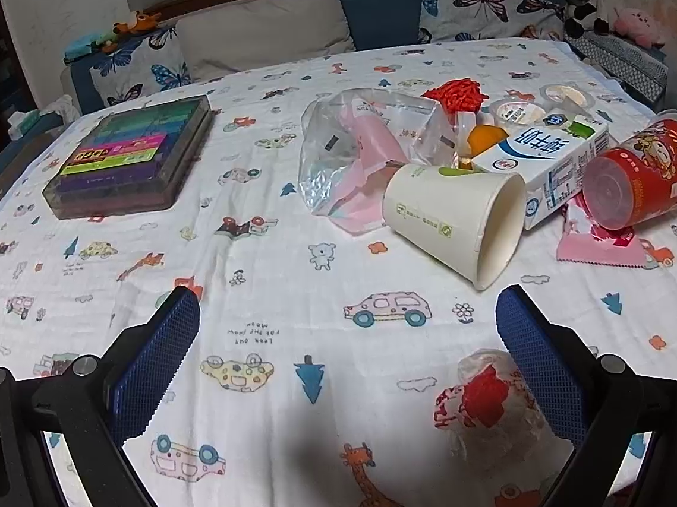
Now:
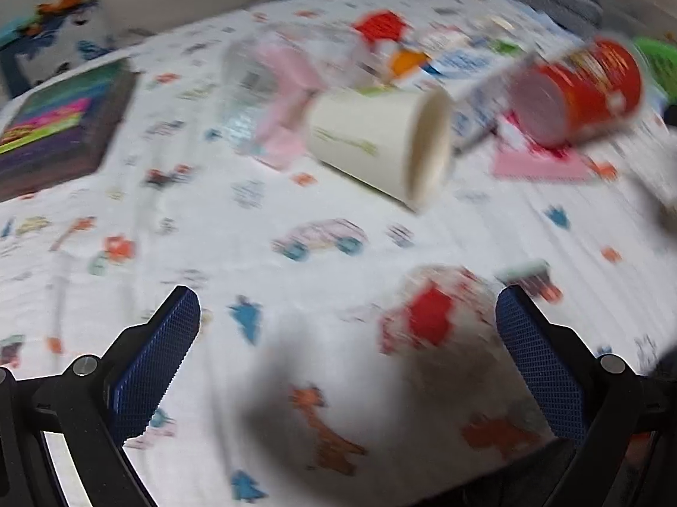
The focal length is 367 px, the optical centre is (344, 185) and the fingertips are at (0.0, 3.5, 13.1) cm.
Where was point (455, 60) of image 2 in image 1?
[530, 138]
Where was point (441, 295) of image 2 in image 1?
[497, 380]
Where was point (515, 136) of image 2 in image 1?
[581, 220]
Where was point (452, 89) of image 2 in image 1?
[526, 174]
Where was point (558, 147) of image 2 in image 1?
[620, 231]
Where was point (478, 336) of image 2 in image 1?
[525, 420]
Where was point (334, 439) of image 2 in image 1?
[377, 495]
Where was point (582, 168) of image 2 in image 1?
[640, 252]
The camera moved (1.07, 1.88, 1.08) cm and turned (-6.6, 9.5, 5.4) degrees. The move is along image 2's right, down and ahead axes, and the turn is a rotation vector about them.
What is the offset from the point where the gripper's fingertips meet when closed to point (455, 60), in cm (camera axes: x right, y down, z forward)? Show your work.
Same point in image 1: (530, 138)
Lens distortion: too large to triangulate
Depth ≈ 26.8 cm
Right of the camera ≈ 8.8 cm
Down from the camera ≈ -9.9 cm
From the fingertips = (right, down, depth) - fingertips = (8.8, -9.9, 26.8) - (0.0, 3.5, 13.1) = (8.8, -13.4, 13.7) cm
If I closed now, would that point be between the fingertips? no
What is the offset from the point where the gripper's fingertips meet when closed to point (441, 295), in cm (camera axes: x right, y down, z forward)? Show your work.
Same point in image 1: (497, 380)
Lens distortion: too large to triangulate
Depth ≈ 14.5 cm
Right of the camera ≈ 4.1 cm
Down from the camera ≈ 4.6 cm
From the fingertips = (right, down, depth) - fingertips = (4.1, 4.6, 14.5) - (0.0, 3.5, 13.1) = (4.1, 1.1, 1.4) cm
If I closed now, would that point be between the fingertips? maybe
